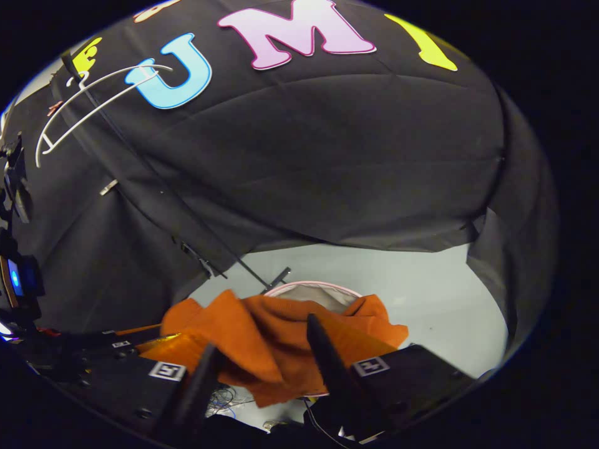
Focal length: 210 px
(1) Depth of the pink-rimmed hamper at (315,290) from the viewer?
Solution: 0.504 m
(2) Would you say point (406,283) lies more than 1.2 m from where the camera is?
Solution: No
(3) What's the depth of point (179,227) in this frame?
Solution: 0.947 m
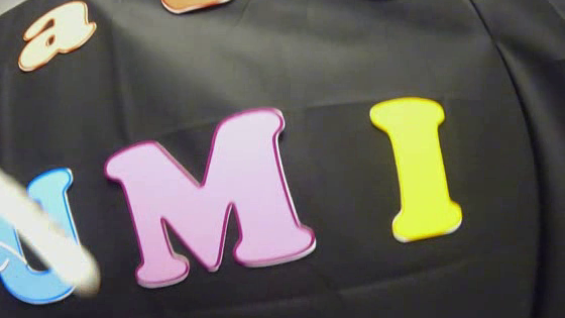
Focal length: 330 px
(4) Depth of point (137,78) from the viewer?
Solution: 0.595 m
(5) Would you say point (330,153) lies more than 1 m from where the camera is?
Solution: No
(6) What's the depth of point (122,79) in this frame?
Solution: 0.593 m
